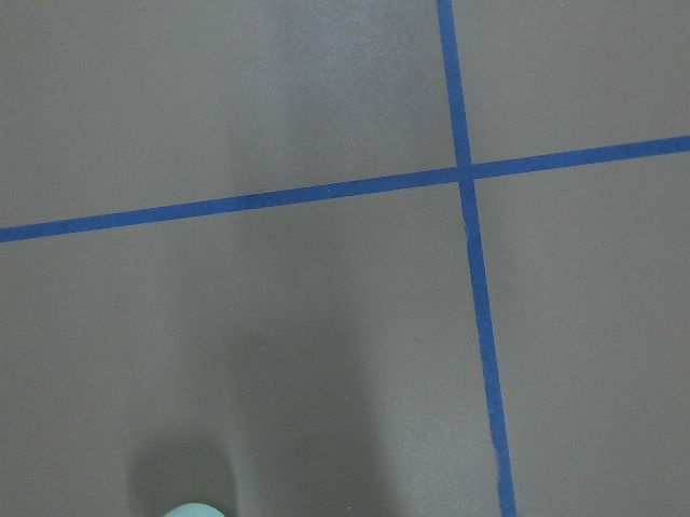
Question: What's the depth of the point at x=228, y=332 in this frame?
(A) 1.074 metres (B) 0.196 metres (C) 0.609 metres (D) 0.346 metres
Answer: (D)

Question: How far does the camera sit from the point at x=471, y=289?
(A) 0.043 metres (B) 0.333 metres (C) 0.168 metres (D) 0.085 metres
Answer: (B)

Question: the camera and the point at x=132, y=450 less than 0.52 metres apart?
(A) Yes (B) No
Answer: (A)

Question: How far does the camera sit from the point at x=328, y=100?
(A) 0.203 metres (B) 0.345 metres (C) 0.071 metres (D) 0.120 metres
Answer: (B)

